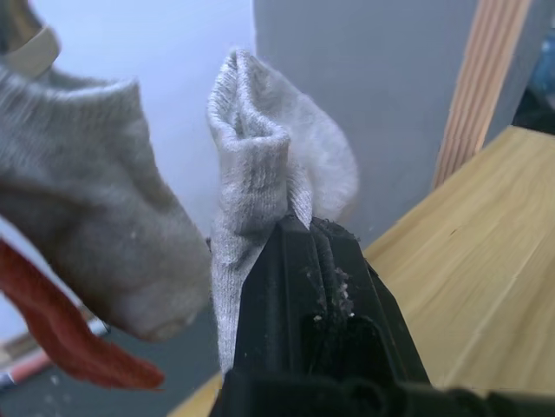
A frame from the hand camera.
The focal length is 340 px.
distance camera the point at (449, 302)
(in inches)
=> approx. 10.4in
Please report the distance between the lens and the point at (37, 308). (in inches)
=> approx. 4.9in
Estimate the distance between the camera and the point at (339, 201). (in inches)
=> approx. 4.4in
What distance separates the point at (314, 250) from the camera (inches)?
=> approx. 2.9in
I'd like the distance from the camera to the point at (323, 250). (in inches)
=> approx. 2.9in
